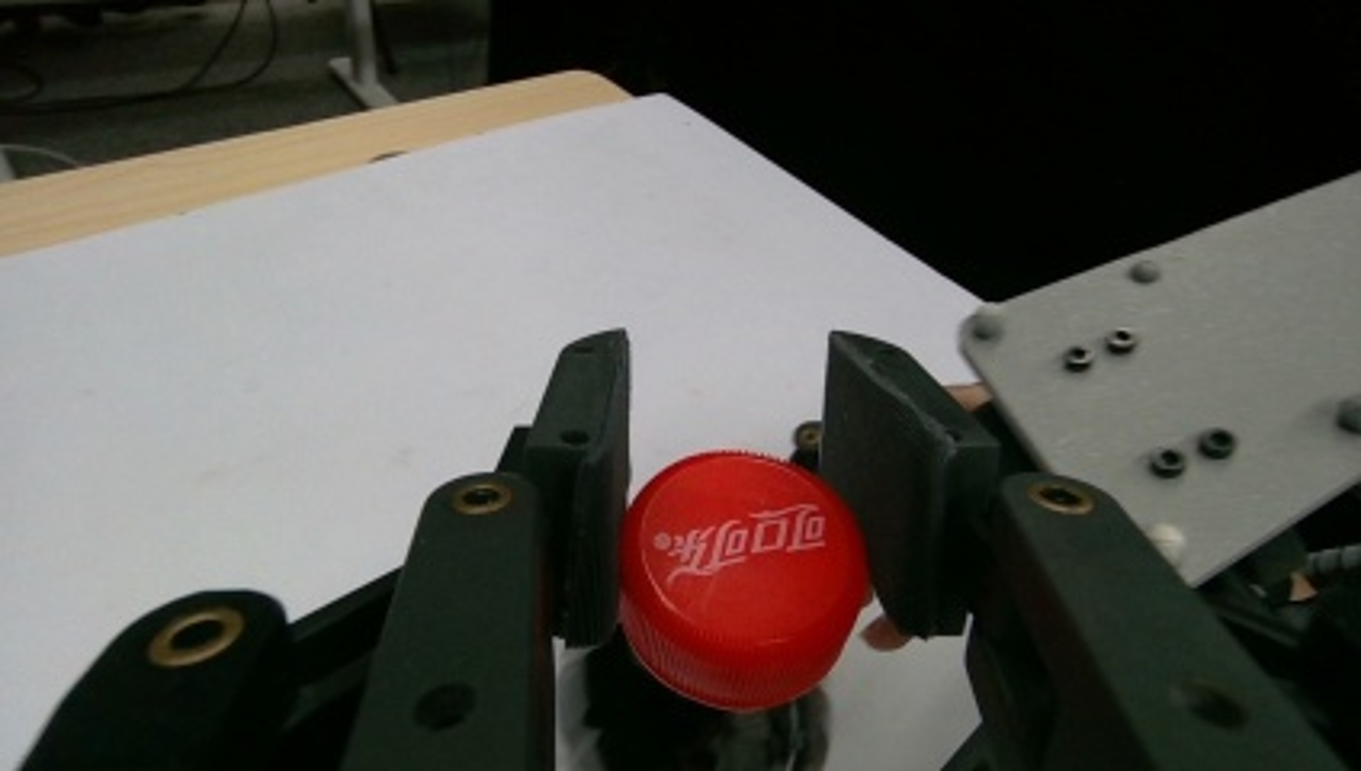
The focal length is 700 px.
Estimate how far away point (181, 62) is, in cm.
156.5
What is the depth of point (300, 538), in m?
0.282
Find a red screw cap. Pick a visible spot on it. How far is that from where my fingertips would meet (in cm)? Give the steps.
Where the fingertips would meet: pixel (742, 398), depth ≈ 11.2 cm
Red screw cap: pixel (739, 576), depth ≈ 8.7 cm
Ahead = object depth - fingertip depth = 8.7 - 11.2 = -2.5 cm
Right of the fingertips ≈ -0.3 cm
Down from the fingertips ≈ 2.2 cm
Total distance = √(ahead² + right² + down²) = √((-2.5)² + (-0.3)² + 2.2²) = 3.3 cm
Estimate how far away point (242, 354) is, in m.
0.332
